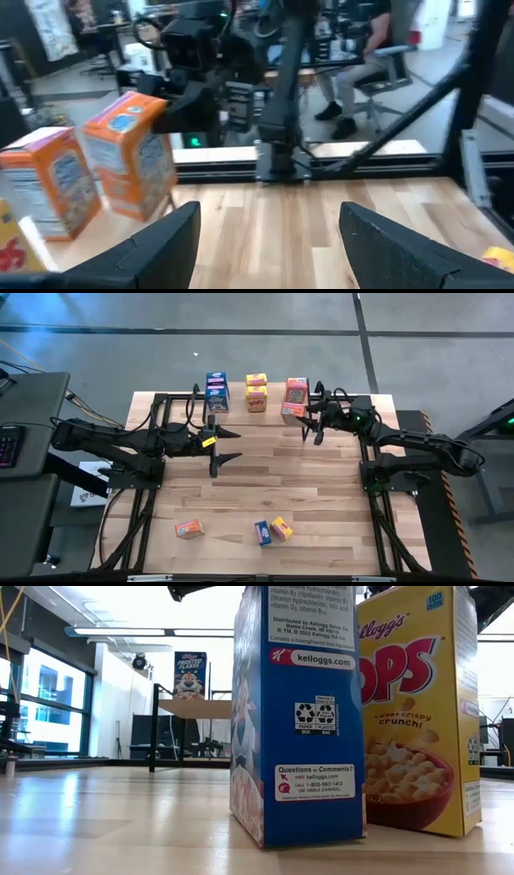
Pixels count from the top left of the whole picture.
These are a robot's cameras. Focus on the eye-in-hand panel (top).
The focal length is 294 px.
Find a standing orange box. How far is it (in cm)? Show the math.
Position in the image: (47, 180)
Opposite edges: (28, 133), (83, 229)
Apparent size = √((83 - 28)² + (229 - 133)²) = 111 px
Actual size ≈ 12.9 cm
Distance from the camera = focal length · actual size / apparent size = 294 · 12.9 / 111 = 34.2 cm
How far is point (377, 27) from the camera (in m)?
1.866
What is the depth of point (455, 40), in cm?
491.8
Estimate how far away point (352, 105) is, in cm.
243.6
